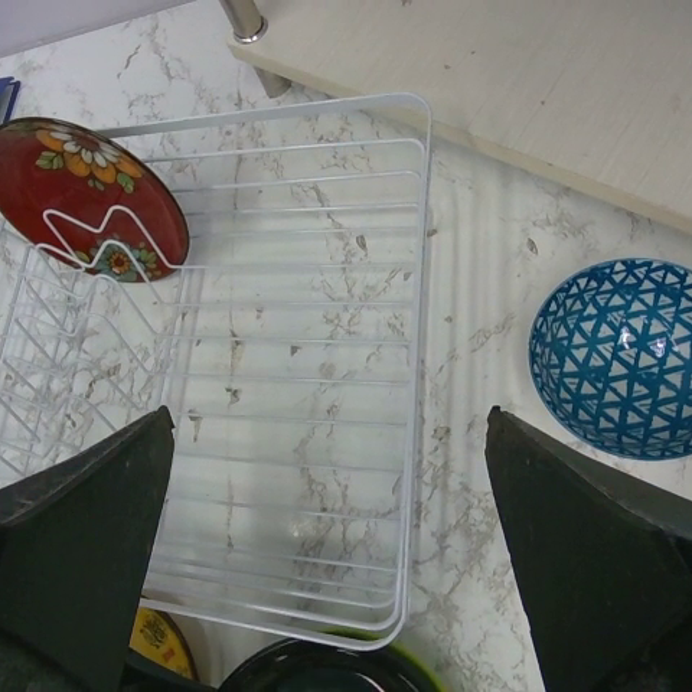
Are the gripper's fingertips right or left of the red plate at pixel (43, 165) from this viewpoint?
A: right
B: left
A: right

Which vertical direction in the frame gets the rack at pixel (277, 346) over to the red plate at pixel (43, 165)?
A: up
B: down
A: up

are the fingers sitting to the right of the rack at pixel (277, 346)?
A: No
B: Yes
B: Yes

